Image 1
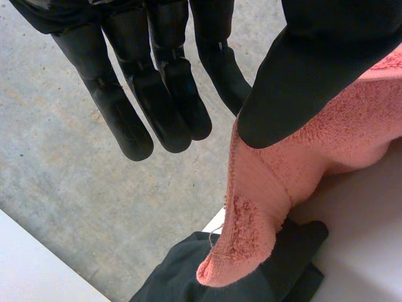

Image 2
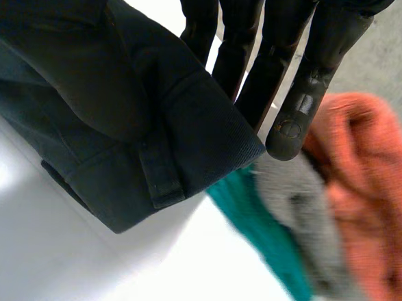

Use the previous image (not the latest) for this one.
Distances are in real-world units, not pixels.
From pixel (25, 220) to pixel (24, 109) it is 28 cm.
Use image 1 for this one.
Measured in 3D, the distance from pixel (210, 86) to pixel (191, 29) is 16 cm.
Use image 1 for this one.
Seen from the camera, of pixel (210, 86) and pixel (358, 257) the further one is pixel (210, 86).
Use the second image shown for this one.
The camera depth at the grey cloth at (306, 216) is 22 cm.
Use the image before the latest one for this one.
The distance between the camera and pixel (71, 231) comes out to 62 cm.
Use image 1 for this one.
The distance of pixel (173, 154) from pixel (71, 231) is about 32 cm.
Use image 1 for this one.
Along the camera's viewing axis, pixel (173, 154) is 66 cm out.
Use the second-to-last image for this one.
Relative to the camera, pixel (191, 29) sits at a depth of 67 cm.
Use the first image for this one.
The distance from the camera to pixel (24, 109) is 61 cm.
